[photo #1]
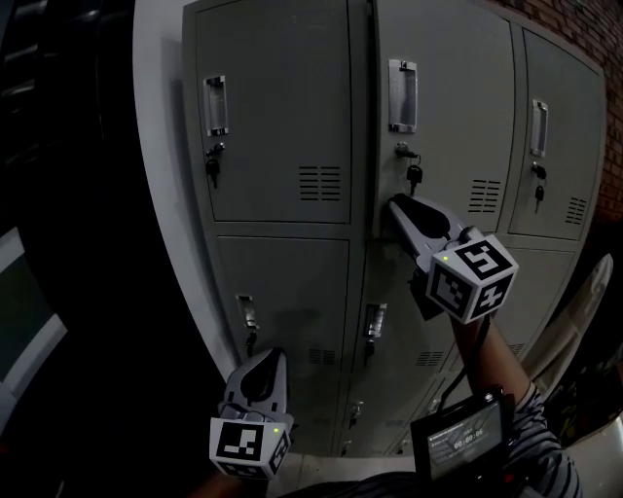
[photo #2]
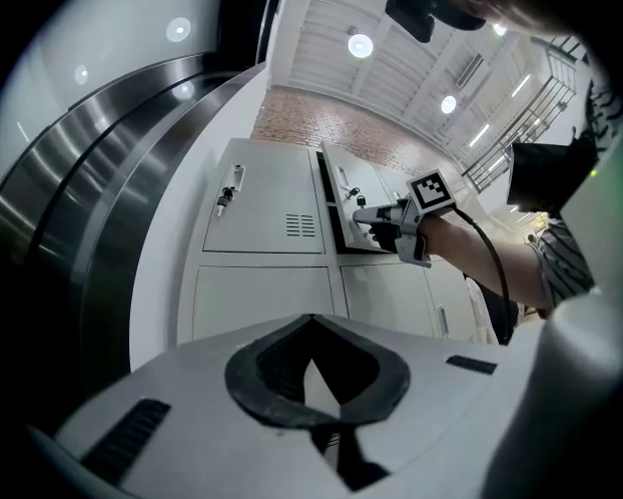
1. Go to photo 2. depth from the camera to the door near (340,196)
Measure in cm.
35.6 centimeters
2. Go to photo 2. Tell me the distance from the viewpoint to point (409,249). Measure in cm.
24.8 centimeters
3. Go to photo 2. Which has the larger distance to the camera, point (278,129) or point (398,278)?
point (278,129)
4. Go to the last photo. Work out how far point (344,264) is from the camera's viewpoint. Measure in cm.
33.6 centimeters
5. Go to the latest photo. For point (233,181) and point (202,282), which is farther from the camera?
point (233,181)
